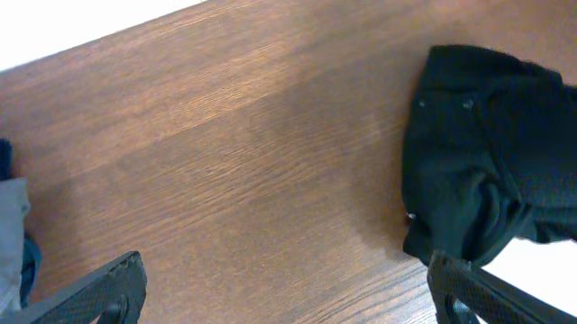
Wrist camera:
the black cloth located at column 489, row 145 lateral offset from jaws:
Right 19.0 centimeters.
tool tip to the black cloth located at column 489, row 145 along axis:
18.3 centimeters.
